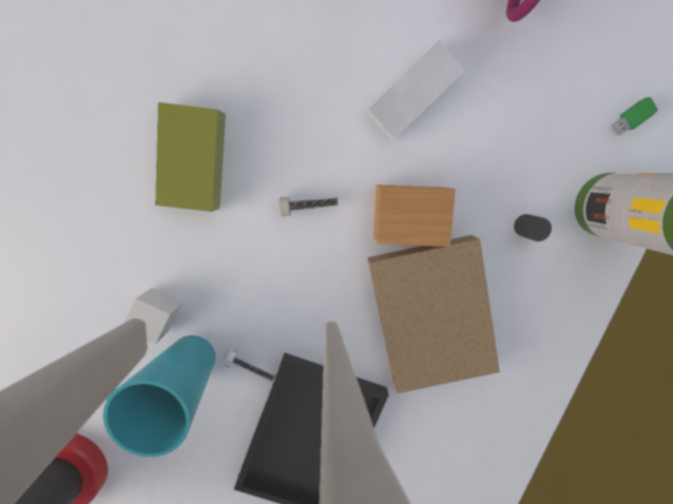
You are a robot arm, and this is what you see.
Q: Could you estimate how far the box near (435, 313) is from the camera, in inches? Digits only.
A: 15.4
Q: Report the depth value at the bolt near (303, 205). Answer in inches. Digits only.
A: 15.0
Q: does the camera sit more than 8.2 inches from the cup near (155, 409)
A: Yes
